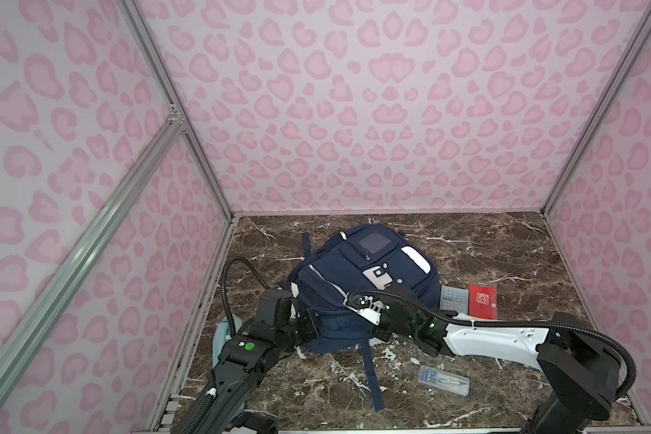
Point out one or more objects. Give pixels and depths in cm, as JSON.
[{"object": "aluminium corner frame post", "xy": [156, 63], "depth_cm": 83.3}, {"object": "diagonal aluminium frame bar", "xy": [172, 122], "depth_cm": 91.6}]
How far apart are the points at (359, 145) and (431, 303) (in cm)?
53.8
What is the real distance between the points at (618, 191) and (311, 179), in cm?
92.7
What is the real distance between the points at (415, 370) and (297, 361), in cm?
31.0
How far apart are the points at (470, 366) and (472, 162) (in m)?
0.64
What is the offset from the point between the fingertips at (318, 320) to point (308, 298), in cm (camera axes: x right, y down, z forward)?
-3.4, -4.4, 5.8
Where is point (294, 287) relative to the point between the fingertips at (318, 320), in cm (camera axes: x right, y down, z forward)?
-4.8, -8.6, -4.3
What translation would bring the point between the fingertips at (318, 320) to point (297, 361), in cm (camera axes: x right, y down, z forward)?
-6.5, 12.6, 6.5
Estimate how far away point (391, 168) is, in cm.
112.9
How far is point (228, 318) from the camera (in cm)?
61.0
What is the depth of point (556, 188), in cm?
117.0
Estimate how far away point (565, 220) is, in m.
1.17
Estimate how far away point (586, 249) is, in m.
1.07
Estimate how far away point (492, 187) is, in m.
1.19
